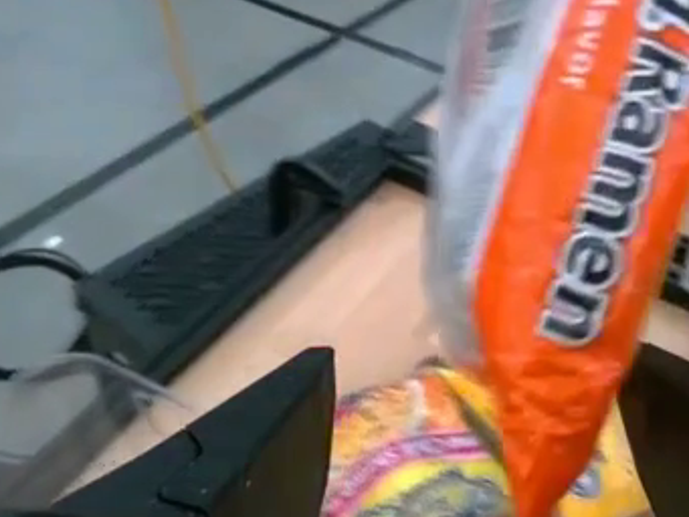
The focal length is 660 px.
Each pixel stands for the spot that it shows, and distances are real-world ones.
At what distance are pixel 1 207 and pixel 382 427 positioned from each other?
174.4cm

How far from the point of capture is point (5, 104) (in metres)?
2.197

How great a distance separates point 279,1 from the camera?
2860 mm

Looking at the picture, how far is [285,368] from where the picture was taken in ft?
0.319

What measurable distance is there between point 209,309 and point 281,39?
2.337 meters

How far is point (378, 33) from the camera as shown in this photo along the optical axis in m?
2.701

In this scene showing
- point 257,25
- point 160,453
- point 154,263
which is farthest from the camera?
point 257,25

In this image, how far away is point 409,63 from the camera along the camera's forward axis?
8.339ft

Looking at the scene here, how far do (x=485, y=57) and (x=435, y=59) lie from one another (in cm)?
261.4

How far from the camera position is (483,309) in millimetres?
87

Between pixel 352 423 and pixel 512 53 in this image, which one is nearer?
pixel 512 53

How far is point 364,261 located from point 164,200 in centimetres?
145.6

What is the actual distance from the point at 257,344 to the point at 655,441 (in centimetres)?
40.8

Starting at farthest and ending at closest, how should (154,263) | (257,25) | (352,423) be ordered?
(257,25) → (154,263) → (352,423)

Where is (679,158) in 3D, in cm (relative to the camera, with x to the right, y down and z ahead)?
(4.3, -1.3, 8.0)

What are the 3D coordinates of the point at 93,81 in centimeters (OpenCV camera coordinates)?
(-84.9, -60.6, 232.2)

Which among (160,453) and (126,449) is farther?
(126,449)

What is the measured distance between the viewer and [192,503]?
6.0cm

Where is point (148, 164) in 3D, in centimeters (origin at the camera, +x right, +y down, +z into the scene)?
(-57.5, -28.0, 200.8)

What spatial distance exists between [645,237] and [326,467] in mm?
57

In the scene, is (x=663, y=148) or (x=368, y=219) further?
(x=368, y=219)

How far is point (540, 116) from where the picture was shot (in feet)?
0.276

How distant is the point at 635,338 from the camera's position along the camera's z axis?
0.277 feet
